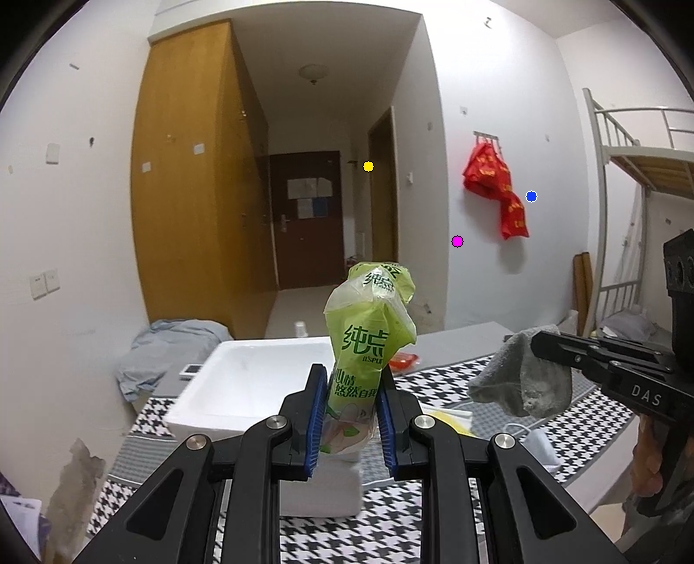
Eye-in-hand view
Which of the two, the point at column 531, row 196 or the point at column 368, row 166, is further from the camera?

the point at column 368, row 166

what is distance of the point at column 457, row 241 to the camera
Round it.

143 cm

